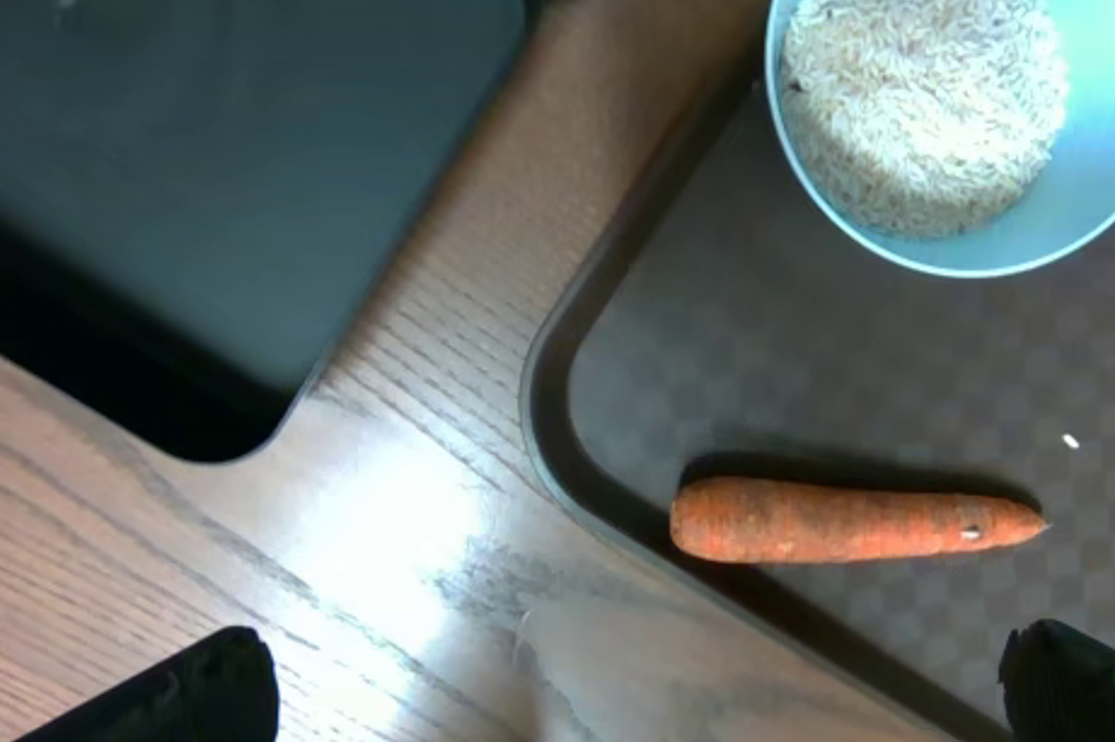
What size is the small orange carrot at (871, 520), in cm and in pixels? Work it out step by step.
Actual size ≈ 13.1 cm
Opposite edges: (673, 520), (1043, 520)
Size in the image = 1043 − 673 = 370 px
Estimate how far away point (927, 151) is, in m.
0.247
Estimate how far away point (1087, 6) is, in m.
0.235
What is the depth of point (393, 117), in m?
0.250
